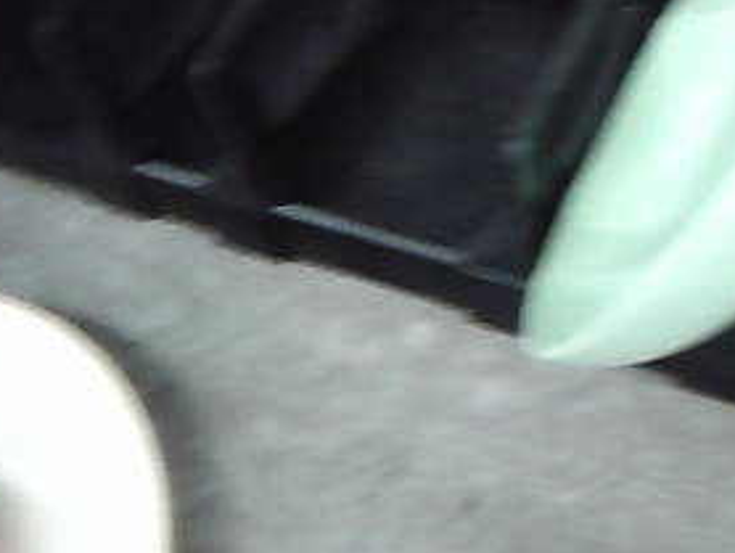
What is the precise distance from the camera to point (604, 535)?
0.294 m

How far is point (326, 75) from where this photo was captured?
383 mm

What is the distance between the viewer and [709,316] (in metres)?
0.209

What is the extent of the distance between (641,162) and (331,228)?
91 millimetres

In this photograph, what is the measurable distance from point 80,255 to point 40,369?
55 millimetres

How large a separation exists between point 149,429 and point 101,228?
0.262 feet

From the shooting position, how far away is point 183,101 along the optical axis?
40.3cm

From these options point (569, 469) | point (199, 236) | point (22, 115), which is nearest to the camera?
point (569, 469)

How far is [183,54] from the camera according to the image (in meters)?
0.407

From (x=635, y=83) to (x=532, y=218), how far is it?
6.6 centimetres

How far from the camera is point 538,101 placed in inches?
10.93

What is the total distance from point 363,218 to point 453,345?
5.3 centimetres

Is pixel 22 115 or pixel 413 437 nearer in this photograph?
pixel 413 437

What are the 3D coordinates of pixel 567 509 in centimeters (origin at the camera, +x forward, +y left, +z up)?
(30.1, -5.1, -6.0)

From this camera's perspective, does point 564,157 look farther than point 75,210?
No

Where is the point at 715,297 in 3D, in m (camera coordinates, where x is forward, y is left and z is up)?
(0.202, -0.060, -0.003)

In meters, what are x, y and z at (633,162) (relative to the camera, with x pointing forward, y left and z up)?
(0.316, -0.071, 0.031)

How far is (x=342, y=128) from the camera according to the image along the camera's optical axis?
0.389m

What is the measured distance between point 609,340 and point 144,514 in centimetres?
15.5

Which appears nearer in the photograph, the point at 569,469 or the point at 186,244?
the point at 569,469

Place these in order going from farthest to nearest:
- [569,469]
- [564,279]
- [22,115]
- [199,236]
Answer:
[22,115]
[199,236]
[569,469]
[564,279]

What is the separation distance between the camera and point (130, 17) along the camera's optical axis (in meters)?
0.433

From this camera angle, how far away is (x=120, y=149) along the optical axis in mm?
379
